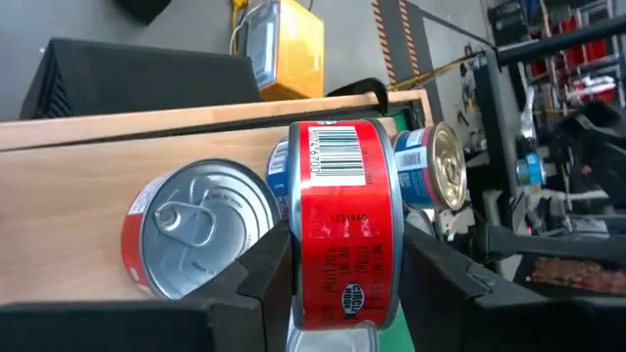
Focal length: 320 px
Of point 372,47 and point 162,151, the more distant from the viewpoint is point 372,47.
Point 175,22 appears at a camera distance of 48.3 inches.
The distance from the camera to point 53,247 is 5.6 inches.
Point 16,61 lies at roughly 34.5 inches from the camera.
